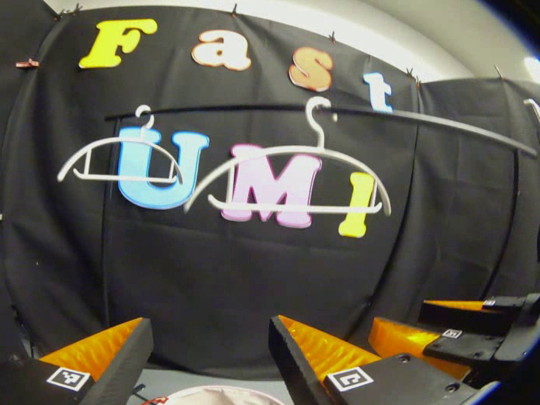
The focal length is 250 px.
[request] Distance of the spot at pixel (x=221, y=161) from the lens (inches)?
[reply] 33.4 inches.
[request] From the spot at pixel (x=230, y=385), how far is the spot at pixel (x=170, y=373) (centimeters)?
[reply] 31.7 centimeters.
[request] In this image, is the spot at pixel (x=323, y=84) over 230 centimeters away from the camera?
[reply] No.
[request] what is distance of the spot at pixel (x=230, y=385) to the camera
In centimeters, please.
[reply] 93.7 centimeters.
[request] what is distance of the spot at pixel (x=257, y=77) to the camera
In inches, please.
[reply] 34.6 inches.
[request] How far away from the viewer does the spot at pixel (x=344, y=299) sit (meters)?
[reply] 1.064 meters.
